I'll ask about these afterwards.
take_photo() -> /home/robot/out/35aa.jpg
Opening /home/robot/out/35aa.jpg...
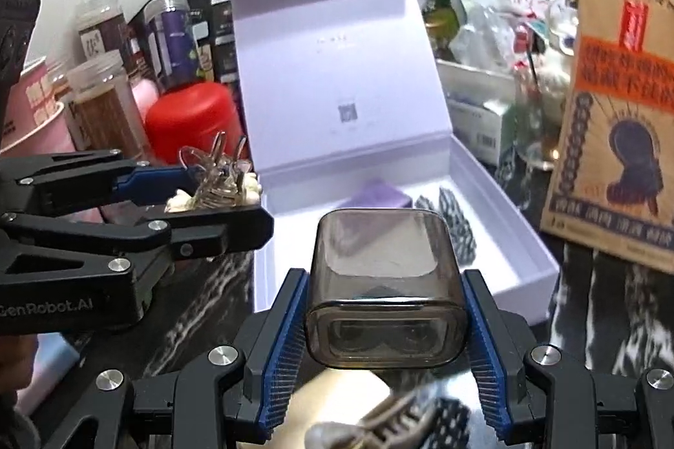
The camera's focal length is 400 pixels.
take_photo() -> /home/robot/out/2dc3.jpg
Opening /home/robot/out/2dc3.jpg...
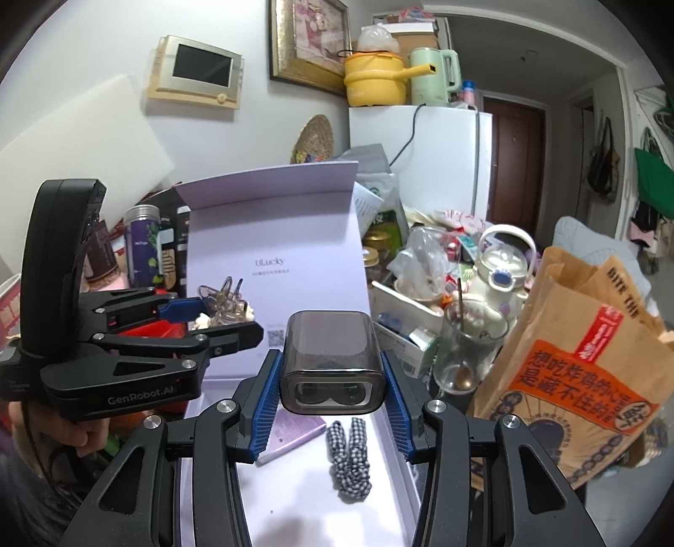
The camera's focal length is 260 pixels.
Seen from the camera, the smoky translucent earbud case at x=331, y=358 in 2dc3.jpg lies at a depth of 0.104 meters.
